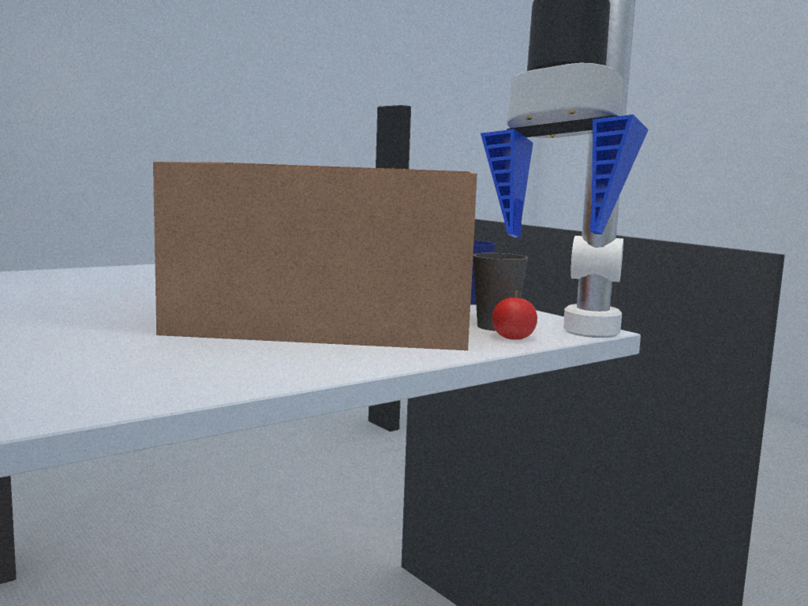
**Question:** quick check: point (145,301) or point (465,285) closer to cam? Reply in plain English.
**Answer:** Closer: point (465,285)

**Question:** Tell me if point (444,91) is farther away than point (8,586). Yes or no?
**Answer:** Yes.

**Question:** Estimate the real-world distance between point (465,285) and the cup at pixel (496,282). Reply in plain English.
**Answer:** 0.4 feet or so.

